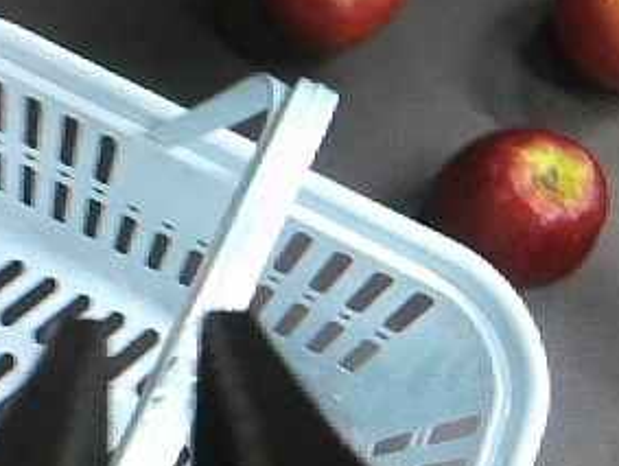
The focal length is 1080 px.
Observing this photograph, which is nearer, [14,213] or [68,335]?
[68,335]

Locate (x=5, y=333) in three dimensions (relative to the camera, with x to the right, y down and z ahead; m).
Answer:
(-0.143, 0.049, 0.499)

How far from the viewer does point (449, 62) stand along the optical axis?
0.607m

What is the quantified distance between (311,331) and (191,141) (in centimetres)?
13.0

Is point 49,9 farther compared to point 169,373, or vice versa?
point 49,9

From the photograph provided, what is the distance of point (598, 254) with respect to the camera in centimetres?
59.0

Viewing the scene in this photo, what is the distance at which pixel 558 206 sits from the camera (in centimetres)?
49.9

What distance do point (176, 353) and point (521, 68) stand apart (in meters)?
0.417

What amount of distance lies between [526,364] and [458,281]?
36 mm

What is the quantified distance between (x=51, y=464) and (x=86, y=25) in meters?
0.509

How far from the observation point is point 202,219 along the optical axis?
438 millimetres

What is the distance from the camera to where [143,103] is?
381 mm

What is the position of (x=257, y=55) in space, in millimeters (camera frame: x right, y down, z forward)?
(-28, -96, 583)

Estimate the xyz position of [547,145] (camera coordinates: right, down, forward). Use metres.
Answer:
(0.106, -0.040, 0.503)

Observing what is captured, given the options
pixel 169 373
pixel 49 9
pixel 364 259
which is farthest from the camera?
pixel 49 9

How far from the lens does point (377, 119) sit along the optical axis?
1.923 ft

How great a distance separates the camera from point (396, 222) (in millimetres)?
396

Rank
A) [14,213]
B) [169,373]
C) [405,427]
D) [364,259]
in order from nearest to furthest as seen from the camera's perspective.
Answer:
[169,373] < [364,259] < [405,427] < [14,213]

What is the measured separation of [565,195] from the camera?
499 millimetres

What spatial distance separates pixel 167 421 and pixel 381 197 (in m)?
0.339

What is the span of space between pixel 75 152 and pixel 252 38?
0.178 m

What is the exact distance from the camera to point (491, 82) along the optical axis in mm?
609

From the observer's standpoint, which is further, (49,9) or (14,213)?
(49,9)
